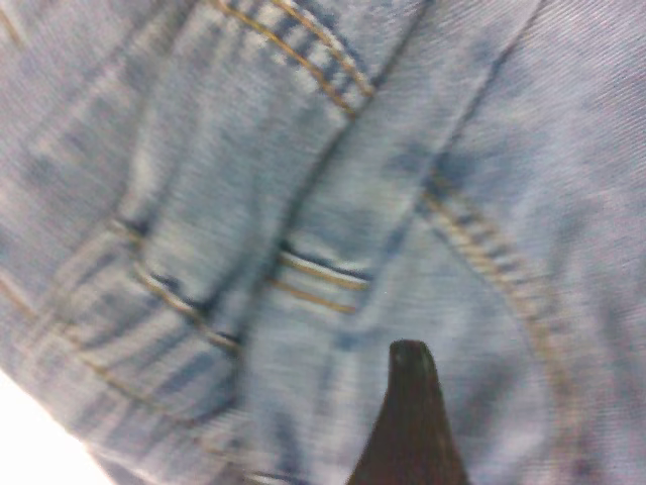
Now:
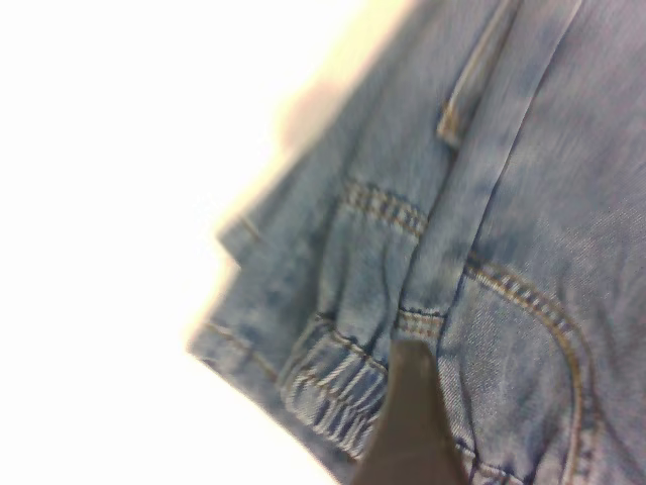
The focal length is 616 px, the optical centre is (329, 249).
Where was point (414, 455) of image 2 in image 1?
on the gripper
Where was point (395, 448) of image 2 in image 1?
on the gripper
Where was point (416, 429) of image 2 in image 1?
on the gripper
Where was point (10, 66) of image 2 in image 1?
out of view
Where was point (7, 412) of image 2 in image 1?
out of view
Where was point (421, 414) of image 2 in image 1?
on the gripper
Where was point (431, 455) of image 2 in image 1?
on the gripper
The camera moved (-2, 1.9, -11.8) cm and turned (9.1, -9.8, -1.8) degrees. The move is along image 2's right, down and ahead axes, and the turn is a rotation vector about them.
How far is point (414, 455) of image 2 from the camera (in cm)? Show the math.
Same point in image 1: it moves with the camera, so can't triangulate
Estimated depth: about 8.6 cm
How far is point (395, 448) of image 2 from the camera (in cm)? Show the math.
Same point in image 1: it moves with the camera, so can't triangulate
Estimated depth: about 8.8 cm
